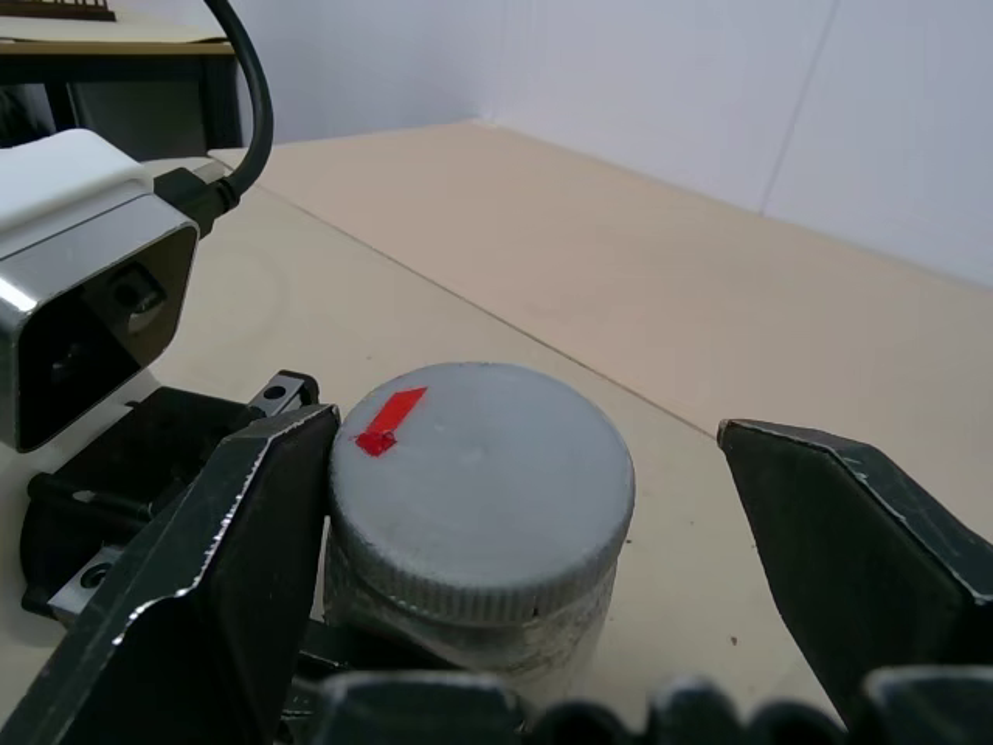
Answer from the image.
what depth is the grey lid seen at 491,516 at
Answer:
8.4 centimetres
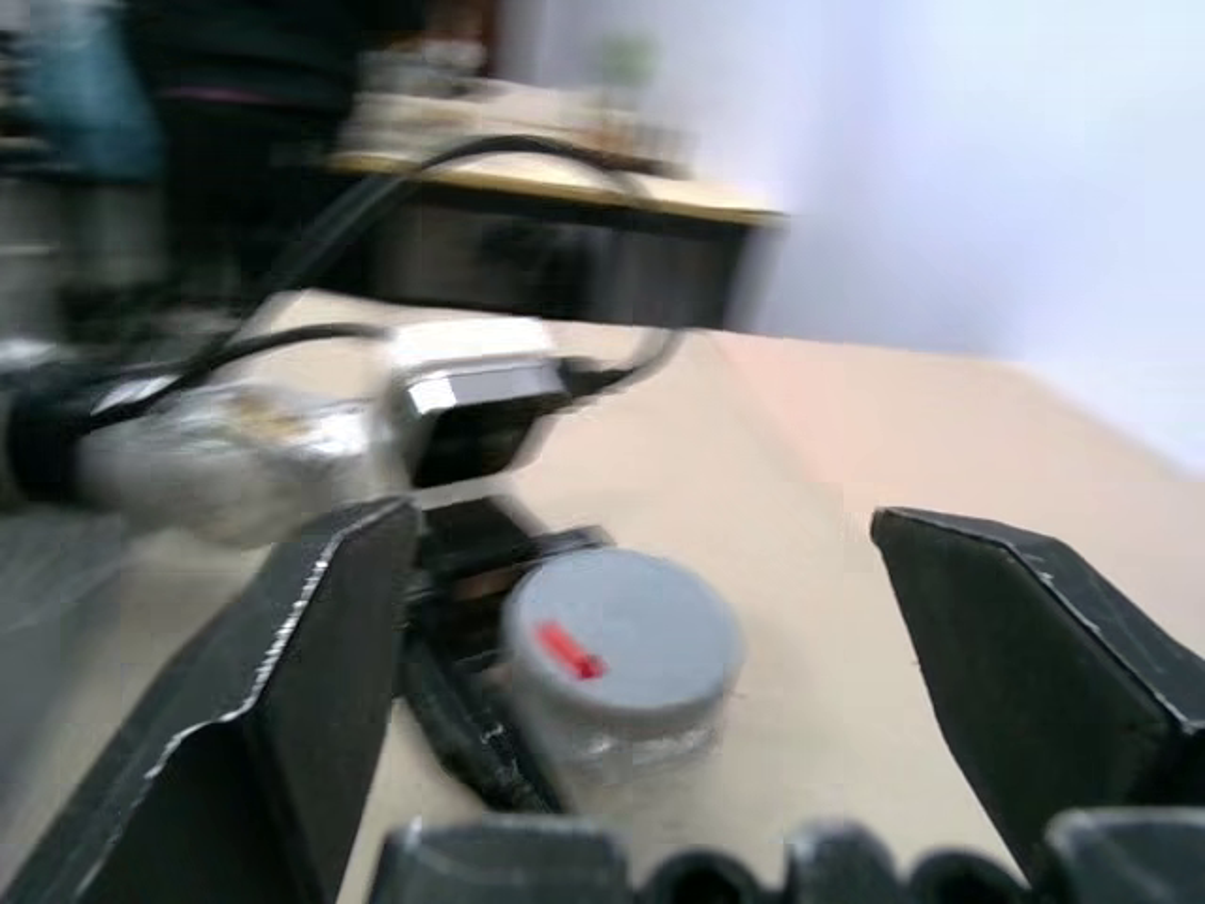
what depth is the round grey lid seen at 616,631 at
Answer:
21.1 centimetres
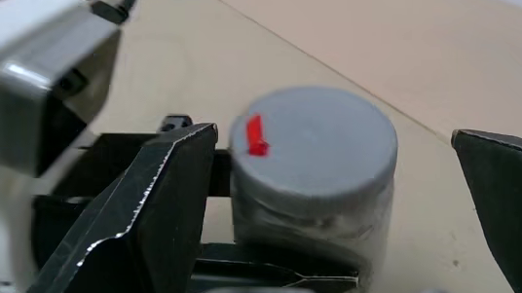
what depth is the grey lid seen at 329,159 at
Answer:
11.4 centimetres
